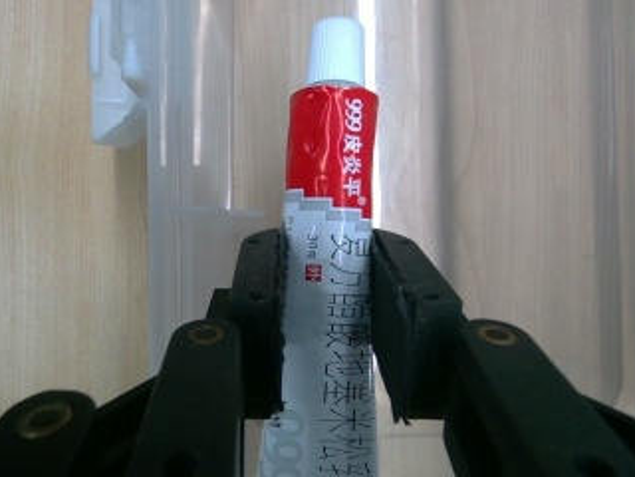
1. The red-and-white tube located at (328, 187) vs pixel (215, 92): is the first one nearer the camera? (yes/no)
Yes
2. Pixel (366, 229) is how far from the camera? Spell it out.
Four inches
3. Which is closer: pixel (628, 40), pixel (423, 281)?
Pixel (423, 281)
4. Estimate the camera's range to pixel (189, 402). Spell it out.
Two inches
